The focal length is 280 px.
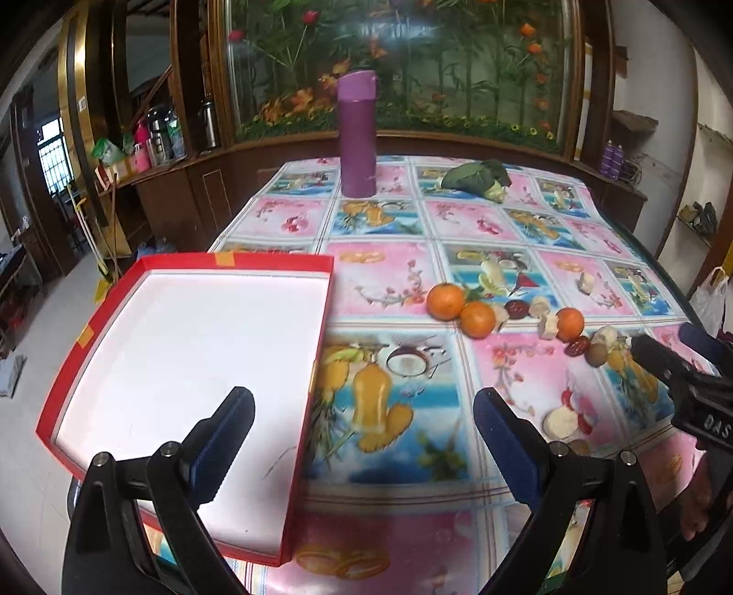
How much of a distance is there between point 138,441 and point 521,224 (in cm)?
53.7

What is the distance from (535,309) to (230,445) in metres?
0.26

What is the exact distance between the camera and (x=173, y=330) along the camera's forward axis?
8.68 inches

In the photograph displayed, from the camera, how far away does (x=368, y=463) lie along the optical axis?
0.513 feet

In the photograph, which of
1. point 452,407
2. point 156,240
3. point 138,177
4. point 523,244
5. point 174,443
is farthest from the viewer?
point 156,240

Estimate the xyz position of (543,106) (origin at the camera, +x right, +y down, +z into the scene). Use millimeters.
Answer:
(905, -1020, 921)

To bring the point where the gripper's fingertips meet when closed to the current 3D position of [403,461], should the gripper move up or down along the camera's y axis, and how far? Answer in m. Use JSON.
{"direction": "down", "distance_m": 0.059}

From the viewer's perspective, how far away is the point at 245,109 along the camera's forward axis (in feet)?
3.43

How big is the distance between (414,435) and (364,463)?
0.124ft

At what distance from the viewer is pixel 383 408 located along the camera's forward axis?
0.18 metres

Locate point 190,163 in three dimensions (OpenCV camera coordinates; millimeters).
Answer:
(-827, -702, 1033)

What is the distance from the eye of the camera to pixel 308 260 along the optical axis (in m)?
0.27

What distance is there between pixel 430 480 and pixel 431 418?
0.144 feet

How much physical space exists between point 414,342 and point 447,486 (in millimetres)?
118

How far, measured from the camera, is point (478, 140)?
1053 mm

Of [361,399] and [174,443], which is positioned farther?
[361,399]

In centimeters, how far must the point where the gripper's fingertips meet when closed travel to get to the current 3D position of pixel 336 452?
6.6

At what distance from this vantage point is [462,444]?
161mm

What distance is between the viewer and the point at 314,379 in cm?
17.0

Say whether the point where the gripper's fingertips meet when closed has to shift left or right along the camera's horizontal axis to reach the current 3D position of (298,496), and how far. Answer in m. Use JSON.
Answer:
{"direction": "left", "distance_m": 0.039}

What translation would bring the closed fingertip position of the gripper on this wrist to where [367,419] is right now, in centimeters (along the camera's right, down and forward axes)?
(0.3, 3.8, 4.9)

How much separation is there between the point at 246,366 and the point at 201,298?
0.11 meters

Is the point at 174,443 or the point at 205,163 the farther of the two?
the point at 205,163

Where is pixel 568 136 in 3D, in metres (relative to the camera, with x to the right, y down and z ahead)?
(1.038, -0.881, 0.941)

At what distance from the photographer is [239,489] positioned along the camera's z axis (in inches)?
5.36

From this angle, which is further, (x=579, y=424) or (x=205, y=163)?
(x=205, y=163)

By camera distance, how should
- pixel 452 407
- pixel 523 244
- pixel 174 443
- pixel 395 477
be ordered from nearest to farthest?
pixel 174 443, pixel 395 477, pixel 452 407, pixel 523 244
